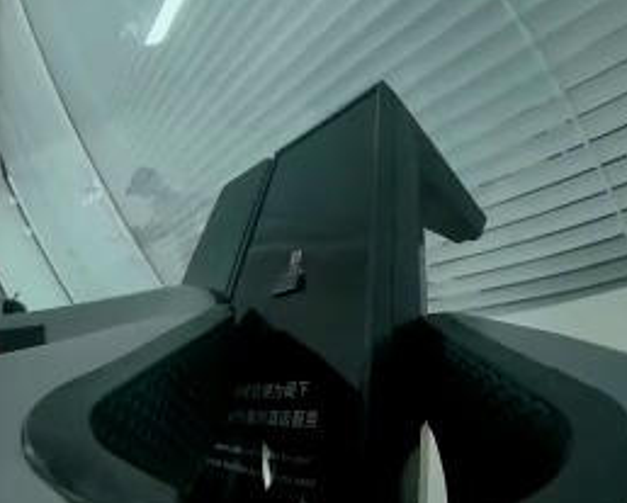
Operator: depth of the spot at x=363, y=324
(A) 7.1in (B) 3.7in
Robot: B
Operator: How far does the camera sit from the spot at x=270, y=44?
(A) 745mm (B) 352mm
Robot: B
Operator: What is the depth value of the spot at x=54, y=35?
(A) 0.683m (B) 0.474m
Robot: A
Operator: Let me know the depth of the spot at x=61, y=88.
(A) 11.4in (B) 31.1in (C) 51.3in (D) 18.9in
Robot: B
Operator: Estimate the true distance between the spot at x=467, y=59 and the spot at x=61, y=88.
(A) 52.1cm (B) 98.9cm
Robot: B
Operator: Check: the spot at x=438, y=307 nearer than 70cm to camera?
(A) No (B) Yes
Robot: B
